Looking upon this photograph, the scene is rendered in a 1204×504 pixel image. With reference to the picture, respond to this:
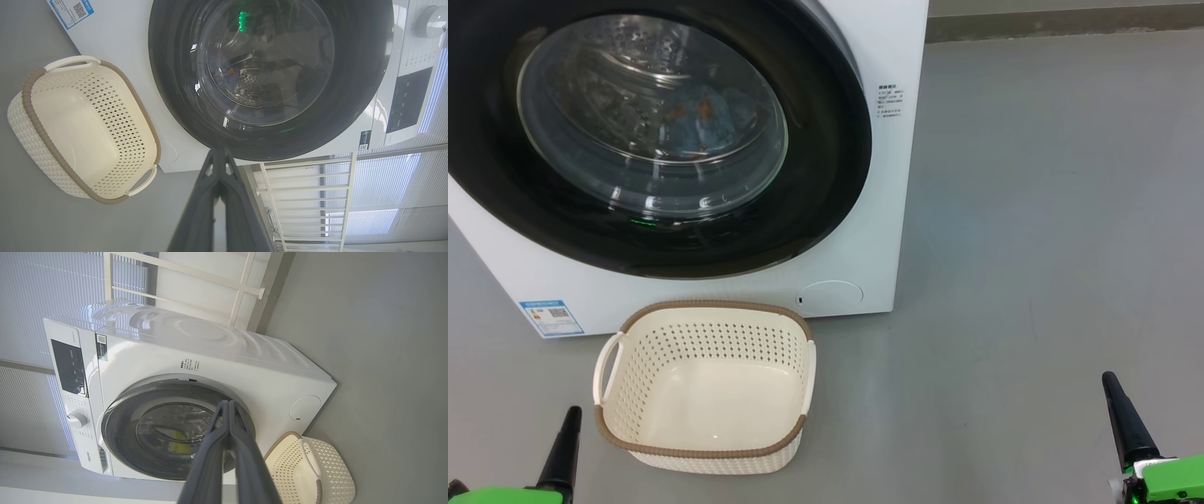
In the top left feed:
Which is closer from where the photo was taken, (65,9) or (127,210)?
(65,9)

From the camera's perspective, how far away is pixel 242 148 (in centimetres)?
44.7

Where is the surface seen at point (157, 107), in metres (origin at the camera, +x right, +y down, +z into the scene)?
(-0.185, -0.041, 0.478)

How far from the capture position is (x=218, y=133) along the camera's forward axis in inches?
17.34

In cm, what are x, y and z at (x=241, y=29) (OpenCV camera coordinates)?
(3.9, -20.4, 37.3)

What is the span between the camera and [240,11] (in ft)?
1.14

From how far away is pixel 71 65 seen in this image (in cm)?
32.0

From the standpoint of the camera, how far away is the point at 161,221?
60.0cm

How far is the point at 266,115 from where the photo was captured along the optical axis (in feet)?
1.43

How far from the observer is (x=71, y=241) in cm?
33.9

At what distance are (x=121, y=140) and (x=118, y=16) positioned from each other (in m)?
0.32

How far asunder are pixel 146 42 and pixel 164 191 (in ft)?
1.73

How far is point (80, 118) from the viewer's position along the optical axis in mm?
425

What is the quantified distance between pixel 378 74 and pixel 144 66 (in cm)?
49.7

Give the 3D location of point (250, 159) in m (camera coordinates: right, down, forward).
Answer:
(0.072, 0.099, 0.455)

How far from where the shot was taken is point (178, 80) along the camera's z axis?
386 millimetres

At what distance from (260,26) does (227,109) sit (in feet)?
0.68

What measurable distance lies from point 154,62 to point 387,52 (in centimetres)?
44.8

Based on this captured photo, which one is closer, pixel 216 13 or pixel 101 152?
pixel 216 13

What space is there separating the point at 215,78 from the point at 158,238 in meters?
0.56
